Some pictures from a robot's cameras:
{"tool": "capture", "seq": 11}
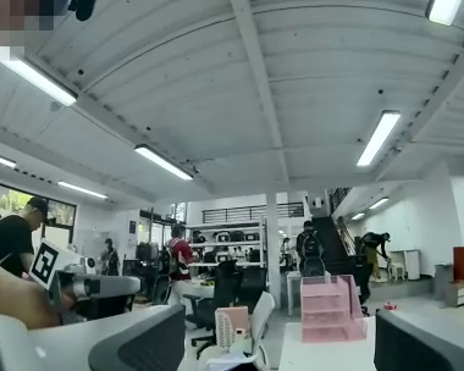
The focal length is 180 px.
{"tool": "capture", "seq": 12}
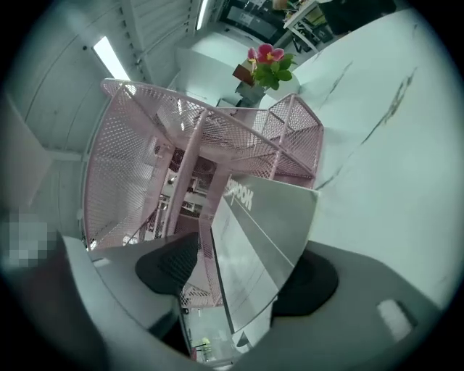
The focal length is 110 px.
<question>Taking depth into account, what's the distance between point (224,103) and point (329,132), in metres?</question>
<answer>4.28</answer>
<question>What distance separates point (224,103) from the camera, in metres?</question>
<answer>3.38</answer>
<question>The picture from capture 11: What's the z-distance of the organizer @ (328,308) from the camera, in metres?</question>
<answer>0.64</answer>
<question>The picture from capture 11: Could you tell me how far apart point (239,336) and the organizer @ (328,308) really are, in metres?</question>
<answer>0.82</answer>
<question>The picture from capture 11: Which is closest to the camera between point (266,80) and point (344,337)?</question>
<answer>point (344,337)</answer>
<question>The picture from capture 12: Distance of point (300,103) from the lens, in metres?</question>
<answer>0.12</answer>
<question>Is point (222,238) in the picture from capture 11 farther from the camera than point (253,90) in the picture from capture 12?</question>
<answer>Yes.</answer>
